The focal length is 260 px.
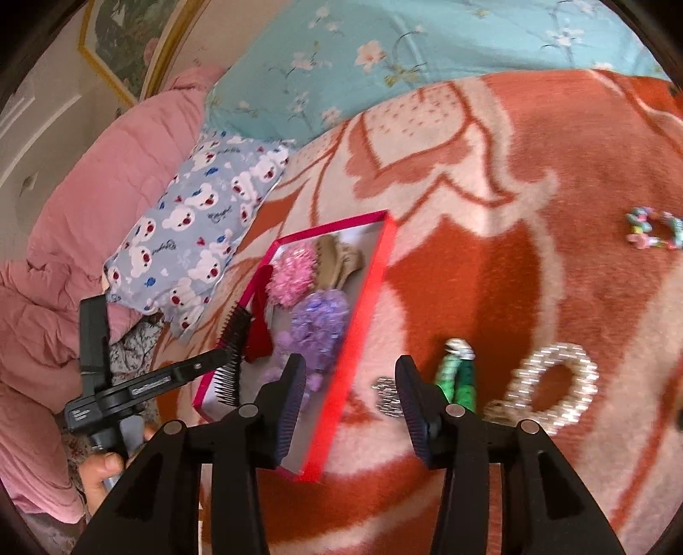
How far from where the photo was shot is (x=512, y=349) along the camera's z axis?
16.4 centimetres

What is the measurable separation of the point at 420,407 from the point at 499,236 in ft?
0.730

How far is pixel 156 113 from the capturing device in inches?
18.97

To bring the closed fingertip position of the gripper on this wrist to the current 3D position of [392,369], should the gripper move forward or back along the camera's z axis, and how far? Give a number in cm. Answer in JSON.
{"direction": "forward", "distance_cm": 8.6}

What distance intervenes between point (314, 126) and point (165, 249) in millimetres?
438

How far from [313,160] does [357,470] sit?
0.570m

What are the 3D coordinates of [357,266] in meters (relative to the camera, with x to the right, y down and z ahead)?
(0.013, -0.030, 0.294)

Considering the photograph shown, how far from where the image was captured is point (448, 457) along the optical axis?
0.064 m

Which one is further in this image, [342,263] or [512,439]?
[342,263]

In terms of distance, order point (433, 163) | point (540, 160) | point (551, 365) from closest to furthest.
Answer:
point (551, 365) < point (540, 160) < point (433, 163)

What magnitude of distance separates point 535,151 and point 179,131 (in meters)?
0.836

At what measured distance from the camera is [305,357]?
23.4 cm

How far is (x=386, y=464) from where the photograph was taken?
16.7cm

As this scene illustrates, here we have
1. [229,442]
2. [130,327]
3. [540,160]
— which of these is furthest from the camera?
[130,327]

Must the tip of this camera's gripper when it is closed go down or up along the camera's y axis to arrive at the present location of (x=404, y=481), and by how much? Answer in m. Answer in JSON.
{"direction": "down", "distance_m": 0.101}

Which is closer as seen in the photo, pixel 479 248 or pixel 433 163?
pixel 479 248

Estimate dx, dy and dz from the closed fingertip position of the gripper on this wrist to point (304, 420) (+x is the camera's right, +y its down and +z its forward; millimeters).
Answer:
(-37, 72, 74)

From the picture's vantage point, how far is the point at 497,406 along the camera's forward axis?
14.1 cm

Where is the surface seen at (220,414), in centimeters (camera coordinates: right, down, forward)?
(-15.8, 15.3, 27.8)

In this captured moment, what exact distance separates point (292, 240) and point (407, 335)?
0.252 meters

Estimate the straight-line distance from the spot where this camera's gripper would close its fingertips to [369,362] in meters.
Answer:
0.105

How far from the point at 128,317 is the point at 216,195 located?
37.4 cm

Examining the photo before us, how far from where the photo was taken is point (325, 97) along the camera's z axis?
1.487ft

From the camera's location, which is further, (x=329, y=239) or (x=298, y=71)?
(x=298, y=71)

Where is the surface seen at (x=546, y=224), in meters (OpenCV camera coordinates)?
(0.194, -0.067, 0.195)

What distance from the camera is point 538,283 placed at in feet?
0.572

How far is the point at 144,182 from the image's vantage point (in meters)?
0.483
